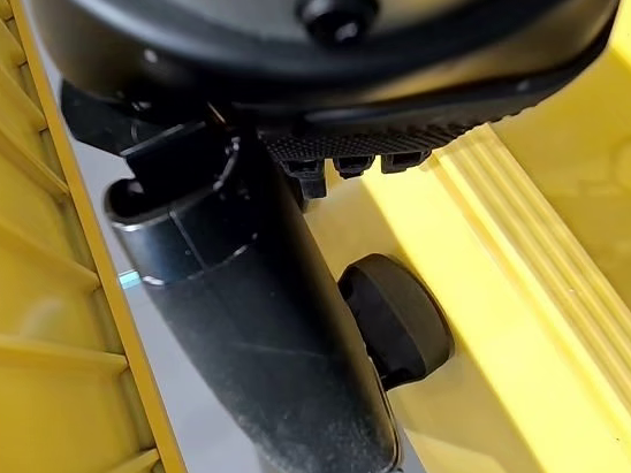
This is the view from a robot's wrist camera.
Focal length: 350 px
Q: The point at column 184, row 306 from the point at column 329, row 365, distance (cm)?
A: 3.3 cm
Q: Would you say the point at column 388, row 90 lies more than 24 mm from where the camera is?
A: Yes
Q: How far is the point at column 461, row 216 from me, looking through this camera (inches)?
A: 10.3 in
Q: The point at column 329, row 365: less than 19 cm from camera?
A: Yes
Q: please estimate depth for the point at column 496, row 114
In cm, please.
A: 6.2 cm
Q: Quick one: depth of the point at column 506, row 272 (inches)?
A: 9.5 in
